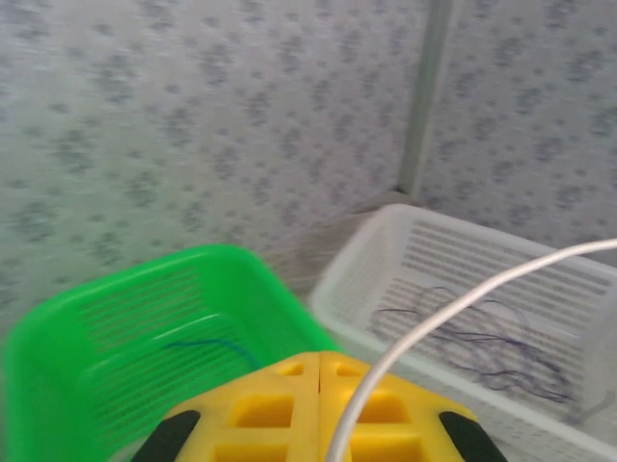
Need the closer of the point at <602, 400> and the point at <508, 53> to the camera. Reply in plain English.
Answer:
the point at <602, 400>
Need the closer of the point at <489, 124> and the point at <362, 424> to the camera. Reply in plain English.
Answer:
the point at <362, 424>
Need the closer of the point at <375, 393> and the point at <260, 37> to the camera. Reply in plain English.
Answer:
the point at <375, 393>
From this vantage point, how far off is the point at <393, 153>? Reply in plain English.
Answer:
I'd estimate 793mm.
Roughly how far is the point at <375, 393> from the point at <602, 400> in the actual scene? Reply in plain English.
Answer:
Close to 478mm.
